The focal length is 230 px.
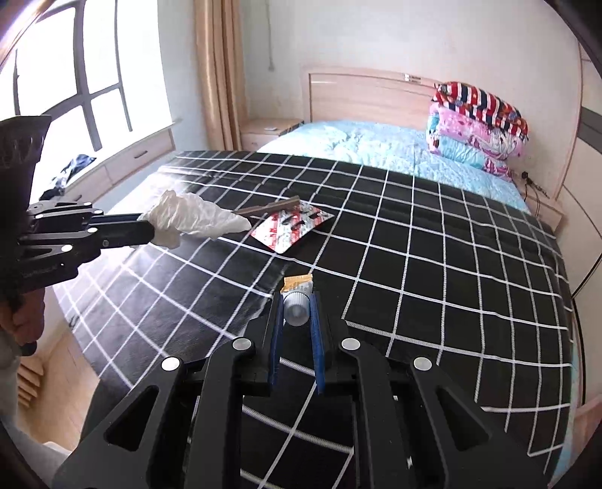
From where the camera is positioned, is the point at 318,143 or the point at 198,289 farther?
the point at 318,143

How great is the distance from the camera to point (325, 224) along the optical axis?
0.288 m

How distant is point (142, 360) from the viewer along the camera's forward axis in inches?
6.56

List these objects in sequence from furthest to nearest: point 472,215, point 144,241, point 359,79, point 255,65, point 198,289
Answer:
point 255,65 > point 359,79 > point 472,215 > point 198,289 > point 144,241

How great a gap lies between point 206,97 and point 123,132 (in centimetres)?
91.5

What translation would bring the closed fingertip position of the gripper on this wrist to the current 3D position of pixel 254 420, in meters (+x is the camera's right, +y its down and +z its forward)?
(-0.036, 0.096, 0.007)

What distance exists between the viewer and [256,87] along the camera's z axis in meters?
1.787

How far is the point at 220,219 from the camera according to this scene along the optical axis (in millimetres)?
146

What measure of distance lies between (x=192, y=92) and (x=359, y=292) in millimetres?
1839

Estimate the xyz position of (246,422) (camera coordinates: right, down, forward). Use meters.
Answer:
(-0.041, 0.135, 0.134)

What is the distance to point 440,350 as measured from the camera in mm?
161

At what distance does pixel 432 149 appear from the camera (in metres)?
1.167

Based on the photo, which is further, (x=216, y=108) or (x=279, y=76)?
(x=279, y=76)

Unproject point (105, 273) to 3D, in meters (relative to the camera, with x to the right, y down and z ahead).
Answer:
(-0.285, 0.041, 0.248)

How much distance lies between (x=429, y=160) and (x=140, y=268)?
1321mm

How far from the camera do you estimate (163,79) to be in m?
1.067

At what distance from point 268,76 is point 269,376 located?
2.261 meters

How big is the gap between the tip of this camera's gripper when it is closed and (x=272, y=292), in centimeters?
9.7

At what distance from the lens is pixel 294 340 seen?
0.185m

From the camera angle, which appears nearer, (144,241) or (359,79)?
(144,241)

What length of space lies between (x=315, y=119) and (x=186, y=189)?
1744mm

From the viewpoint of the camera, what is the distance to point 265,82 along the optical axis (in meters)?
1.720

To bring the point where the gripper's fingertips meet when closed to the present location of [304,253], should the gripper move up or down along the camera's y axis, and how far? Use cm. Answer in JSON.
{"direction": "up", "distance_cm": 2.8}

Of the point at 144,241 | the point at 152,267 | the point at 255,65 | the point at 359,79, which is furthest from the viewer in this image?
the point at 255,65

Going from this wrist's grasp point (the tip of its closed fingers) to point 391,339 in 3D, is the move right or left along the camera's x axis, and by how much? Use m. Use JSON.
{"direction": "right", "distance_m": 0.077}

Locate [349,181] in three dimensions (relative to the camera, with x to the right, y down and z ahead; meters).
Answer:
(0.080, -0.104, 0.358)

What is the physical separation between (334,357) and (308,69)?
2058mm
